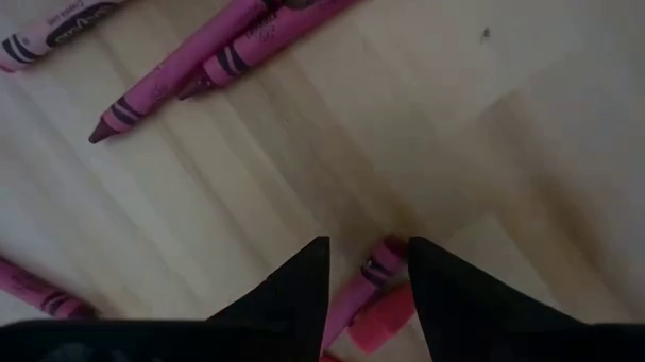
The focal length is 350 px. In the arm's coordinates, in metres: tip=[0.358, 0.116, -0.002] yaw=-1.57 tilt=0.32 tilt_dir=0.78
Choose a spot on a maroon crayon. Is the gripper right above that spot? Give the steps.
Maroon crayon: pixel (374, 271)
Where the gripper would land: (374, 254)
Gap right in the picture: about 0.001 m
Gap up in the picture: about -0.003 m
Picture right, in the arm's axes = (cos(yaw), sin(yaw)) = (cos(-1.57), sin(-1.57)) = (0.001, -1.000)
Picture up, in the arm's axes = (-sin(yaw), cos(yaw)) = (1.000, 0.001)
Move = gap right * picture right + gap up * picture up = 0.001 * (0.001, -1.000) + (-0.003) * (1.000, 0.001) = (-0.003, -0.001) m
Target = tip + move = (0.358, 0.116) + (-0.003, -0.001) = (0.355, 0.115) m
Length of the move = sqrt((-0.003)^2 + (-0.001)^2) = 0.003 m
Lined up (within 0.02 m)? 0.003 < 0.02, so yes
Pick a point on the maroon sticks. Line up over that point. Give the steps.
Maroon sticks: pixel (175, 83)
Where the gripper would land: (374, 254)
Gap right in the picture: about -0.061 m
Gap up in the picture: about 0.054 m
Picture right, in the arm's axes = (cos(yaw), sin(yaw)) = (cos(-1.57), sin(-1.57)) = (0.001, -1.000)
Picture up, in the arm's axes = (-sin(yaw), cos(yaw)) = (1.000, 0.001)
Move = gap right * picture right + gap up * picture up = -0.061 * (0.001, -1.000) + 0.054 * (1.000, 0.001) = (0.054, 0.061) m
Target = tip + move = (0.358, 0.116) + (0.054, 0.061) = (0.412, 0.177) m
Length of the move = sqrt(0.054^2 + 0.061^2) = 0.081 m
Lined up before moving (within 0.02 m)? 0.081 >= 0.02, so no
